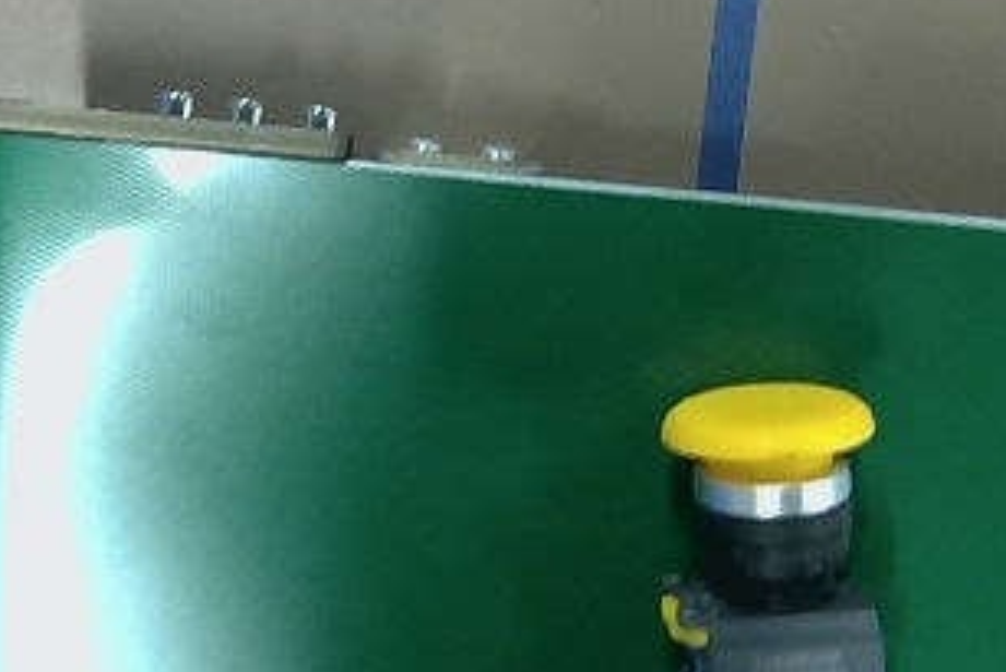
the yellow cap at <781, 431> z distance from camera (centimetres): 30
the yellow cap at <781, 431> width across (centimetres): 2
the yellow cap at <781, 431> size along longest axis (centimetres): 4
